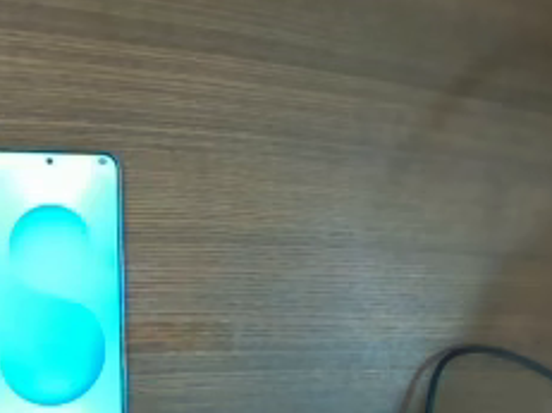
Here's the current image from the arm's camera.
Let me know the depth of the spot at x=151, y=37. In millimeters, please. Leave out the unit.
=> 401
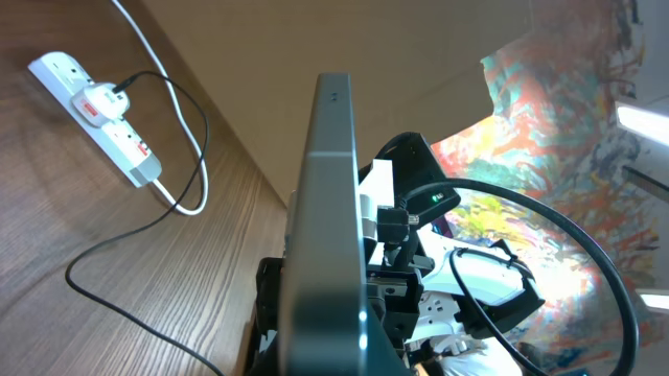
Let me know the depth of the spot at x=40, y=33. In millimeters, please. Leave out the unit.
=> 466
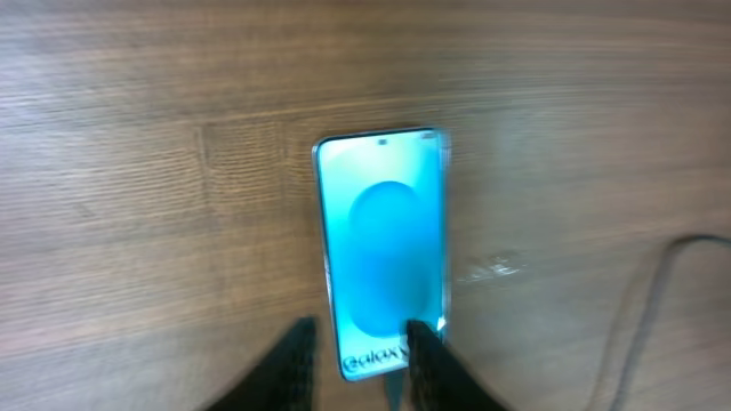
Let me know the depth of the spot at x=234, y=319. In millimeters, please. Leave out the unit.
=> 197
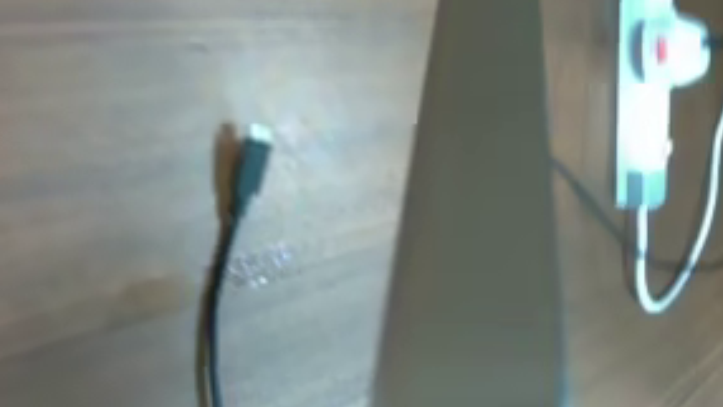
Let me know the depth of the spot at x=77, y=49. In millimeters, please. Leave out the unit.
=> 306
